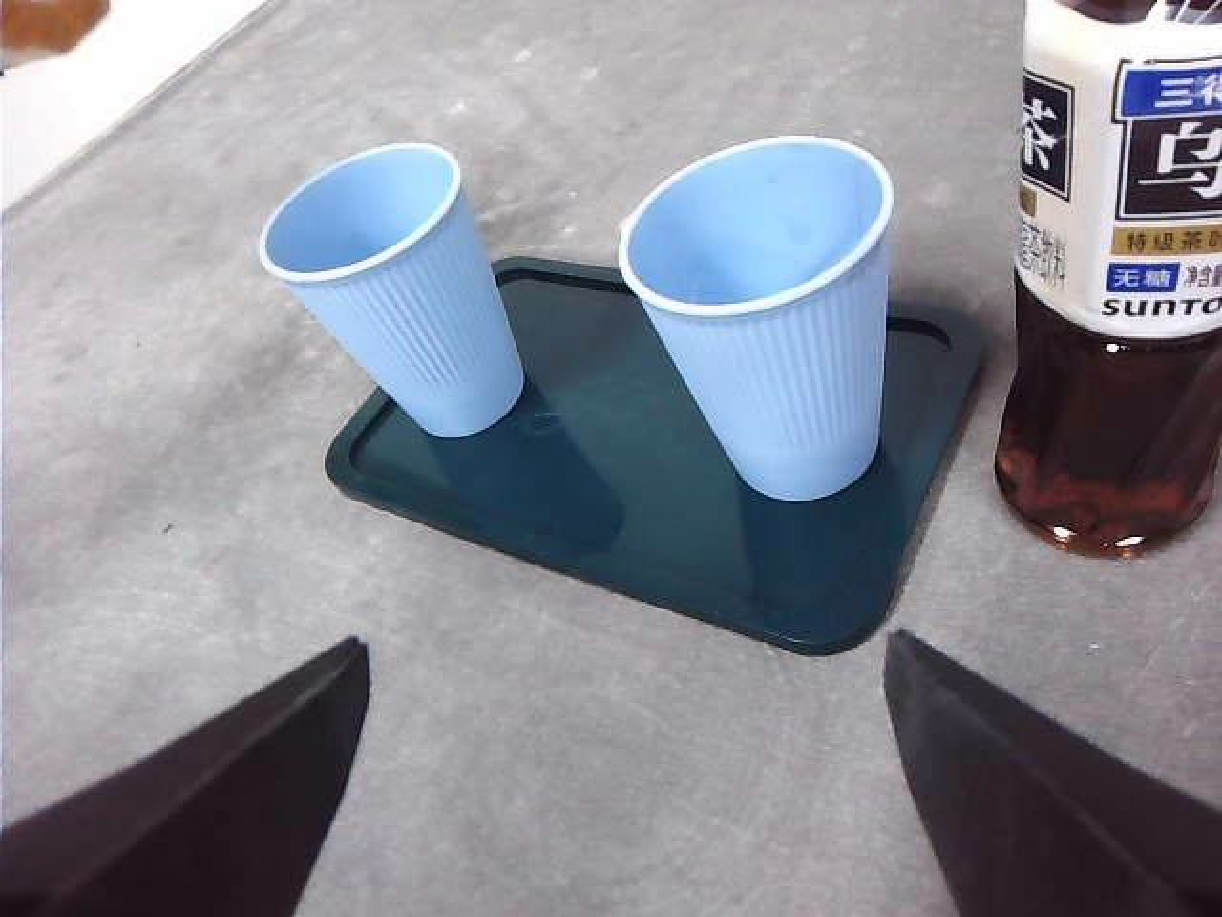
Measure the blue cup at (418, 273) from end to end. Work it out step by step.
Real size ≈ 12.2 cm
Edges: (321, 174), (523, 380)
Size in the image = sqrt((523 - 321)^2 + (380 - 174)^2) = 289 px
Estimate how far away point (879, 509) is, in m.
0.313
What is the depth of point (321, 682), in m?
0.105
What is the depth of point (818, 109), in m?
0.495
